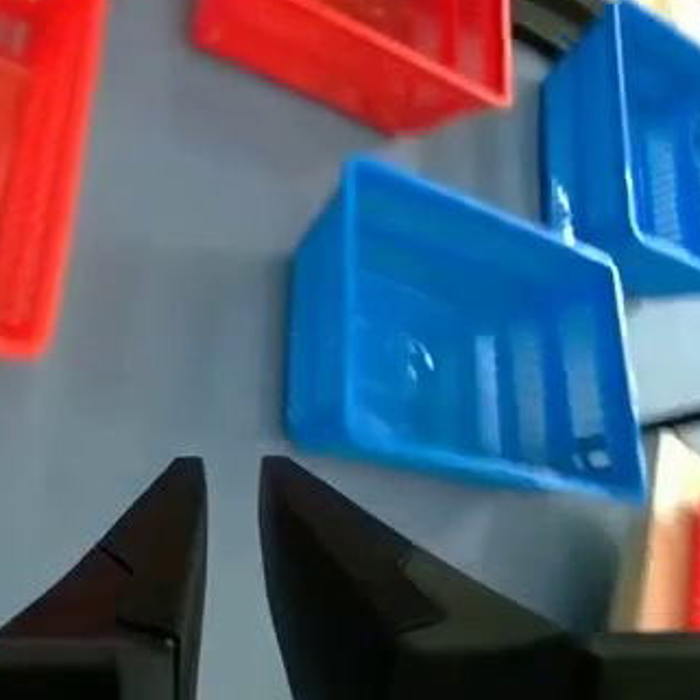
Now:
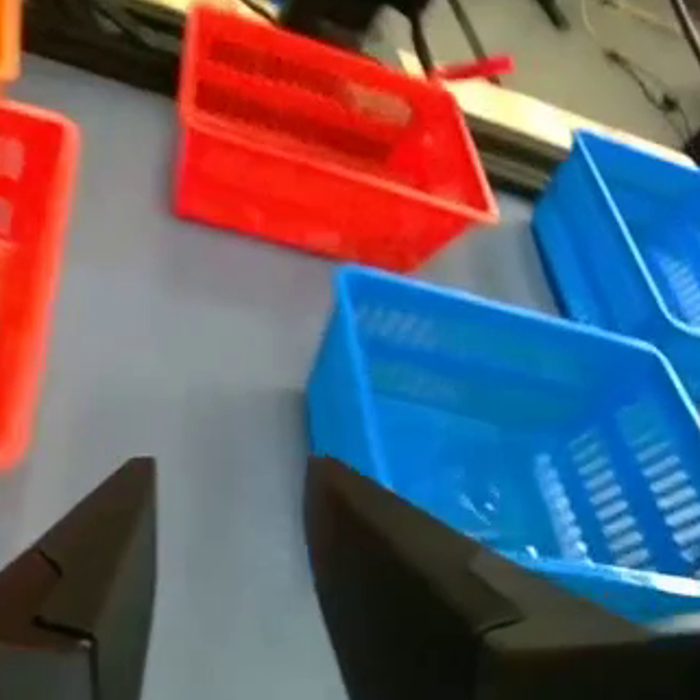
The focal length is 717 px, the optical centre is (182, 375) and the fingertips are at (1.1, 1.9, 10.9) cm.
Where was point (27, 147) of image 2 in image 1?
out of view
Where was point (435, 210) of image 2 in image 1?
[454, 89]
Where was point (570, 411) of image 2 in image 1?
[519, 303]
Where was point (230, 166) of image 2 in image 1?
[262, 10]
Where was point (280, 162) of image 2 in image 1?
[313, 17]
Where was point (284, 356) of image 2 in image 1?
[279, 218]
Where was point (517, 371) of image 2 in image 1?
[485, 264]
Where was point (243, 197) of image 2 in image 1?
[270, 42]
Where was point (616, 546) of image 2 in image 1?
[523, 429]
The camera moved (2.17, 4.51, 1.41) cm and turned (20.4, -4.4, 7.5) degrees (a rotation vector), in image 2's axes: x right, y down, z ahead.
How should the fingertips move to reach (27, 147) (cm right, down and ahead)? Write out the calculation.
Match in image 1: out of view, so can't triangulate
Estimated depth ≈ 26.1 cm
Right of the camera = (x - centre x) · depth / focal length = (27 - 182) · 26.1 / 717 = -5.6 cm
Down from the camera = (y - centre y) · depth / focal length = (147 - 375) · 26.1 / 717 = -8.3 cm
Offset = (right, down, depth) - fingertips = (-5.6, -8.3, 26.1) - (1.1, 1.9, 10.9) = (-6.7, -10.2, 15.2) cm
Between the fingers? no
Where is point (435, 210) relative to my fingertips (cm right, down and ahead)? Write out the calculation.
Match in image 1: (454, 89)
Lens distortion: small
Without the rotation = (454, 89) rotated by (-20.4, 4.4, -7.5) degrees = (472, 319)
Disparity in y = 319 - 210 = 109 px
Pixels from centre = 319 - 375 = -56 px
Depth = (focal length · move down - pixels from centre · move ahead) / disparity = (717 · 4.51 - (-56) · 1.41) / 109 = (3233.67 - (-78.96)) / 109 = 3312.63 / 109 = 30.4 cm
Right of the camera = (x - centre x) · depth / focal length = (435 - 182) · 30.4 / 717 = 10.7 cm
Down from the camera = (y - centre y) · depth / focal length = (210 - 375) · 30.4 / 717 = -7.0 cm
Offset = (right, down, depth) - fingertips = (10.7, -7.0, 30.4) - (1.1, 1.9, 10.9) = (9.6, -8.9, 19.5) cm
Between the fingers? no
